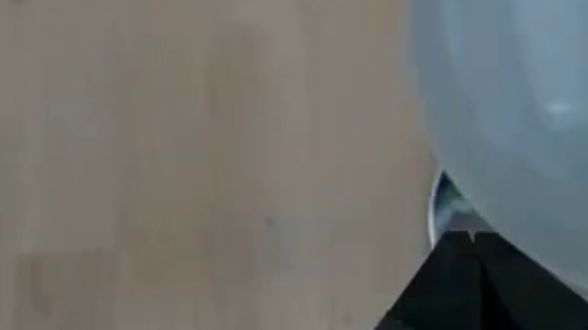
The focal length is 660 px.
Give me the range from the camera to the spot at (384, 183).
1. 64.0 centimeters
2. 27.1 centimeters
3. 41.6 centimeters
2.
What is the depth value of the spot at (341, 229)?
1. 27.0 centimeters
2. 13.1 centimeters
1.
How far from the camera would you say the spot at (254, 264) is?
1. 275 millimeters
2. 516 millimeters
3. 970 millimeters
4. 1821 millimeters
1.
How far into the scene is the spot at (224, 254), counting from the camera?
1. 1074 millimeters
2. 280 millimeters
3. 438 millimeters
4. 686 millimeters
2.
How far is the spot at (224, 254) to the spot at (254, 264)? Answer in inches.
0.5 inches.
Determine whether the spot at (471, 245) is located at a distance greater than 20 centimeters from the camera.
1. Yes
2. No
2.
